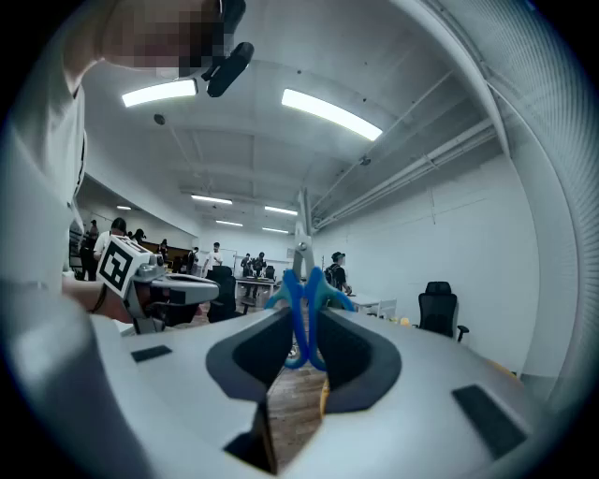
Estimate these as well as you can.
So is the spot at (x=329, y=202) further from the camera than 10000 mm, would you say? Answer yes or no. no
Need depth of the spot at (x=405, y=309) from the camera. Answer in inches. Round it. 79 in
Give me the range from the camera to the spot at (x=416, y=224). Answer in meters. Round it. 2.12 m
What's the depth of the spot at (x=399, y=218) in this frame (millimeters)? 2527 mm
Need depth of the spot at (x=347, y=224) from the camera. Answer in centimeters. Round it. 431 cm
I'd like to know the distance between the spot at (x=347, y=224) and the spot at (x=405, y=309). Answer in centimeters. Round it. 287 cm
